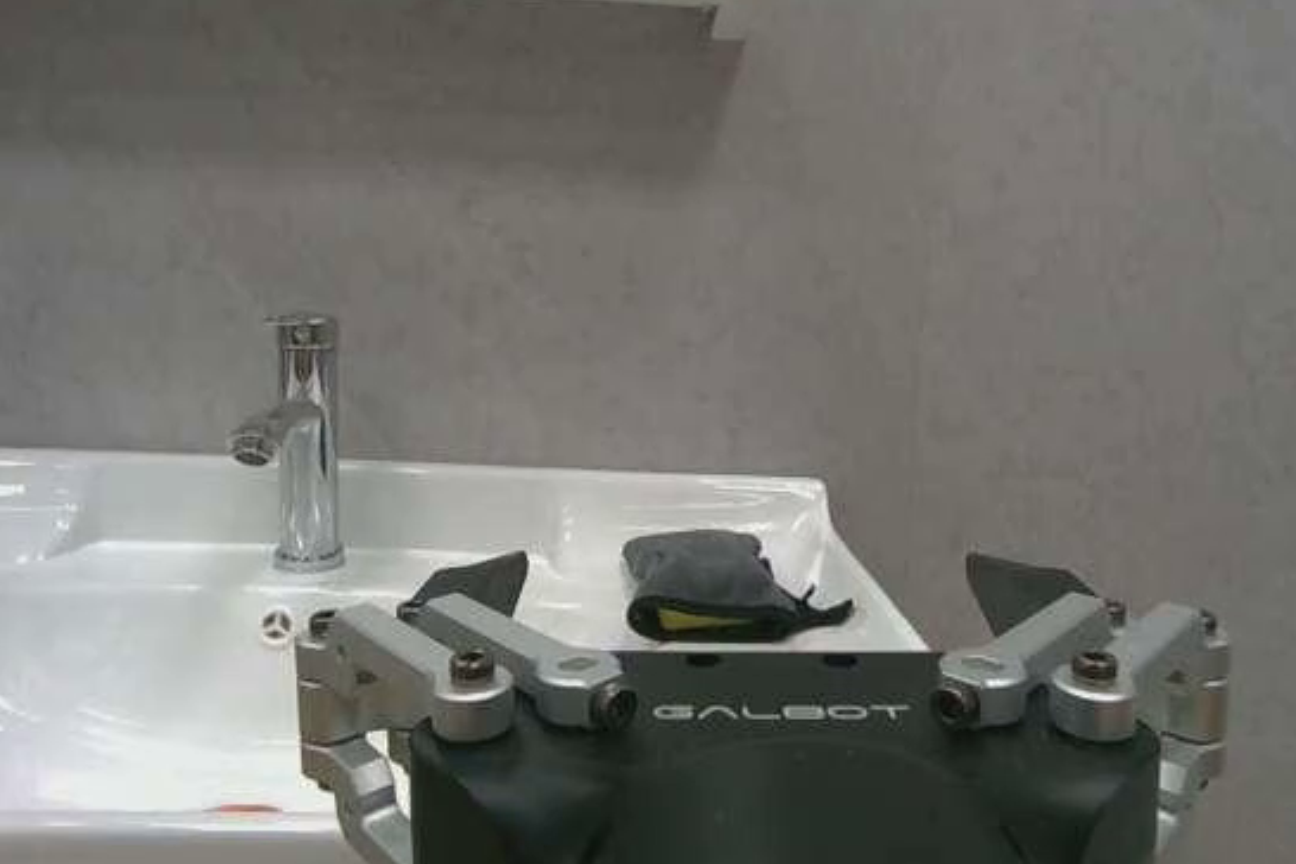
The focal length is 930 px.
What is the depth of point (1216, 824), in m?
0.82
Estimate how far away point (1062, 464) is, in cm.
79.1
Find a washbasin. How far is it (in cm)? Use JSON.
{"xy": [126, 613], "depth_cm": 62.5}
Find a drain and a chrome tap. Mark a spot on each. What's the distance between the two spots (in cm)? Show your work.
Drain: at (278, 623), depth ≈ 62.9 cm
Chrome tap: at (305, 373), depth ≈ 65.5 cm
Difference across the image ≈ 17.1 cm
Depth difference = 65.5 - 62.9 = 2.6 cm
Total distance = √(difference across the image² + depth difference²) = √(17.1² + 2.6²) = 17.3 cm
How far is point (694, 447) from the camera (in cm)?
76.9
